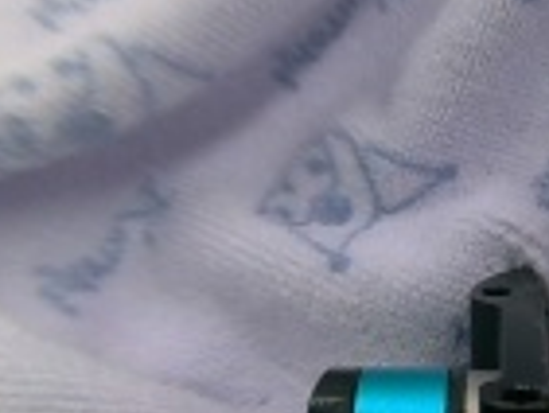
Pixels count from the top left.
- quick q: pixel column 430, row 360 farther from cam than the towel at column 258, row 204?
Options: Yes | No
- No
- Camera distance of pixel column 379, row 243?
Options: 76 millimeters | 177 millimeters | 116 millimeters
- 116 millimeters
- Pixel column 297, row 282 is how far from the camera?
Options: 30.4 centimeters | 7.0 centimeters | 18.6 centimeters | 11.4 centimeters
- 11.4 centimeters
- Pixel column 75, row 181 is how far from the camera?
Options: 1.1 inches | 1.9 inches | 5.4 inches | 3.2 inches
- 5.4 inches
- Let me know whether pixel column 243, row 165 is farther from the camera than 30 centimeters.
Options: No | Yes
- No
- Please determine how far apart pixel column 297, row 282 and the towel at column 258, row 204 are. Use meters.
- 0.020 meters
